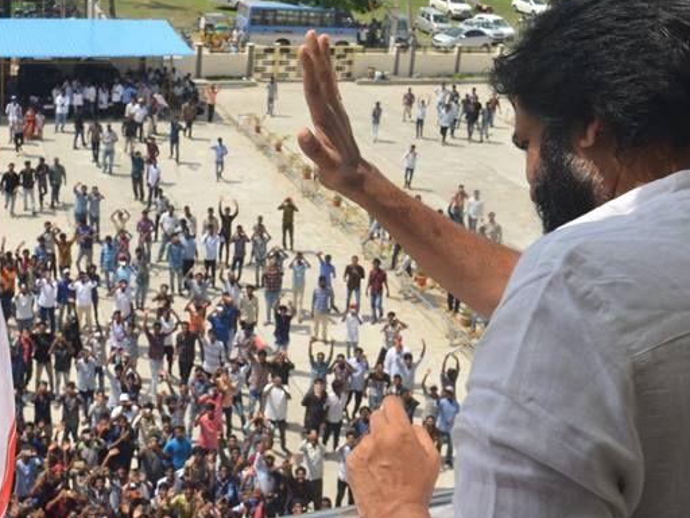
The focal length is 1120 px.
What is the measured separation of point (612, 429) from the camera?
108 centimetres

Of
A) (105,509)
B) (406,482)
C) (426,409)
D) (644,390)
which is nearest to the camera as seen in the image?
(644,390)

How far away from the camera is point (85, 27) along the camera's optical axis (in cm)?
3175

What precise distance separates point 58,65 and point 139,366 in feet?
54.9

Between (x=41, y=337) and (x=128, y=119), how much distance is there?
14031 mm

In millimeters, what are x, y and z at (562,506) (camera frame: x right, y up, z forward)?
(205, -234, 1078)

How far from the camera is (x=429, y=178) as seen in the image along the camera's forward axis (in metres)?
27.0

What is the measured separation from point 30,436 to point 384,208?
383 inches

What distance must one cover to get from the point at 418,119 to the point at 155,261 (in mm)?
13163

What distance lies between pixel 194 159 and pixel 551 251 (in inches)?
1014

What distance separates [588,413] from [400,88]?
1470 inches

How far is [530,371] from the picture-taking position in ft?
3.57

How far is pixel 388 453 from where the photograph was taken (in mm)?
1550

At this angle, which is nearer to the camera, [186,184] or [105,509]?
[105,509]

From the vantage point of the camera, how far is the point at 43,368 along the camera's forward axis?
14843mm

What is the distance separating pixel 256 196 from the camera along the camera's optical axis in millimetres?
24083

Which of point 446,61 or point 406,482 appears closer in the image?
point 406,482

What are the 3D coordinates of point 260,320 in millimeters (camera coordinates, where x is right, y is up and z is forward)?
(-1347, -979, 17870)

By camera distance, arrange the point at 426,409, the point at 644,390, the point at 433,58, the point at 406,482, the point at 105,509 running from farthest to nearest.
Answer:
the point at 433,58 → the point at 426,409 → the point at 105,509 → the point at 406,482 → the point at 644,390

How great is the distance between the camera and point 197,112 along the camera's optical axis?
2974cm

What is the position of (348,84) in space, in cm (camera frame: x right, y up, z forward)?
(10, 586, 3778)

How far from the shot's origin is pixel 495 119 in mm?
33086

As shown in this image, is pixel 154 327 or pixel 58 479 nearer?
pixel 58 479
